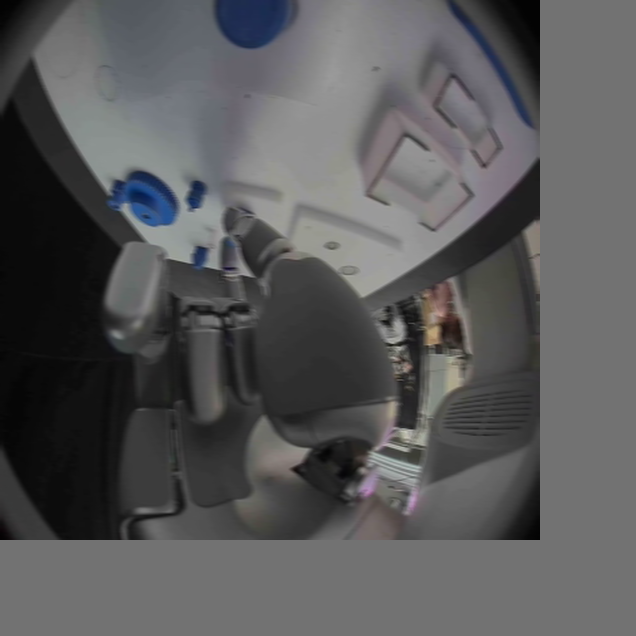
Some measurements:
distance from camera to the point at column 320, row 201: 13cm
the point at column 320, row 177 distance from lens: 11cm
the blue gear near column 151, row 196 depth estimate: 13cm
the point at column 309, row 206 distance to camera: 14cm
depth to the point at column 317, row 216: 14cm
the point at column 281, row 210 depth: 14cm
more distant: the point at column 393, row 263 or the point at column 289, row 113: the point at column 393, row 263
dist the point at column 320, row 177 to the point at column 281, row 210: 4cm
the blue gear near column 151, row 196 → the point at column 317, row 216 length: 15cm
